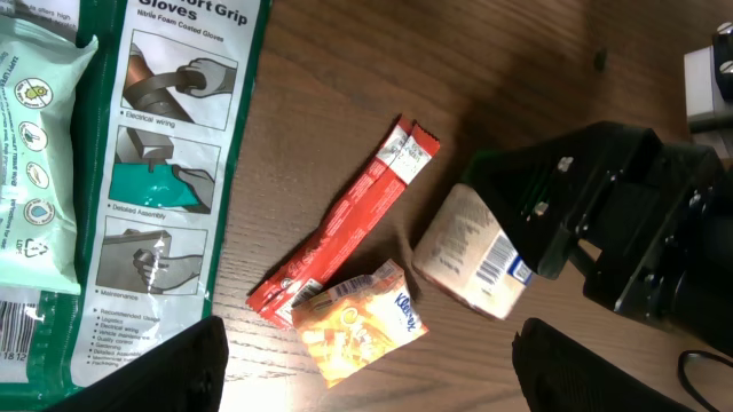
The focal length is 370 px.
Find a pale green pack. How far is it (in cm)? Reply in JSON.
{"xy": [44, 63], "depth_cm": 15.7}
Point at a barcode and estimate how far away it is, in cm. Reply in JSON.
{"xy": [16, 319], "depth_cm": 19.0}
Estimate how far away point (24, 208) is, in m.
0.171
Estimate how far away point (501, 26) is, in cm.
24.9
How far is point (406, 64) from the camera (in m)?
0.236
